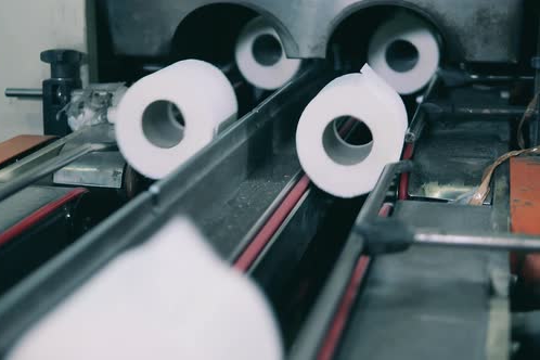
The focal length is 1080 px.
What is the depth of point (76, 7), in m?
1.181
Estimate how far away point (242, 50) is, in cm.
131.3
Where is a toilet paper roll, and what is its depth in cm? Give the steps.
Position in the image: (341, 154)
Endpoints: (324, 190), (377, 76)
Span in the image = √((377 - 324)² + (190 - 76)²) = 126 px
Physical span ≈ 11.3 cm
Distance = focal length × physical span / span in the image = 1080 × 11.3 / 126 = 96.9 cm
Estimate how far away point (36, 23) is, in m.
1.195
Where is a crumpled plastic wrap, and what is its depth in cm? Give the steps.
Position in the image: (93, 104)
Endpoints: (67, 121), (125, 86)
Span in the image = √((125 - 67)² + (121 - 86)²) = 68 px
Physical span ≈ 7.1 cm
Distance = focal length × physical span / span in the image = 1080 × 7.1 / 68 = 112.8 cm
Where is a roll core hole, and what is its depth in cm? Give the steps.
Position in the image: (350, 144)
Endpoints: (324, 130), (370, 151)
Span in the image = √((370 - 324)² + (151 - 130)²) = 51 px
Physical span ≈ 4.8 cm
Distance = focal length × physical span / span in the image = 1080 × 4.8 / 51 = 101.6 cm
